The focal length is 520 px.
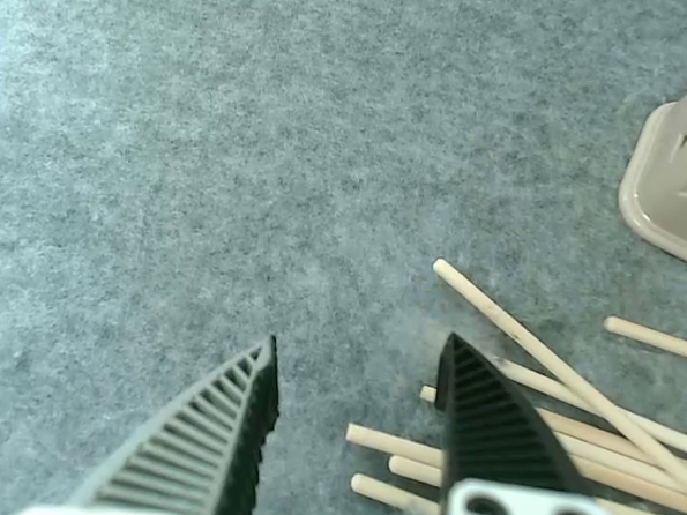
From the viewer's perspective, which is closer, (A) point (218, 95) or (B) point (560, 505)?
(B) point (560, 505)

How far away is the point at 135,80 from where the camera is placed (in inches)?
7.31

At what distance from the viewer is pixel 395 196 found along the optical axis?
189 mm

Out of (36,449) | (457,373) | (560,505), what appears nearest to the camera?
(560,505)

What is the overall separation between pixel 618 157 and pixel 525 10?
2.66 inches

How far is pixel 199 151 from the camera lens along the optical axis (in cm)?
18.4

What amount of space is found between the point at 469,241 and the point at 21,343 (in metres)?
0.15

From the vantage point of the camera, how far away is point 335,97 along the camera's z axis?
193 mm

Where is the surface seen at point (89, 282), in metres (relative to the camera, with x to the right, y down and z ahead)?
(-0.084, 0.008, 0.172)

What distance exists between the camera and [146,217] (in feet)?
0.58

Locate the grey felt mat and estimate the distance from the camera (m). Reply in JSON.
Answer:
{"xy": [198, 137], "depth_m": 0.185}

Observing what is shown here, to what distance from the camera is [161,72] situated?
0.19 metres

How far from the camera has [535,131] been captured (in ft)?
0.66

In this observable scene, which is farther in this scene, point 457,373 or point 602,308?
point 602,308

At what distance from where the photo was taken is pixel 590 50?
211mm

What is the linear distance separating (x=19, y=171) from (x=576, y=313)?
200mm

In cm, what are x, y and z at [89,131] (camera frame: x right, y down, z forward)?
(-8.8, -4.4, 18.1)

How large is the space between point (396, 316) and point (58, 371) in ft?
0.37
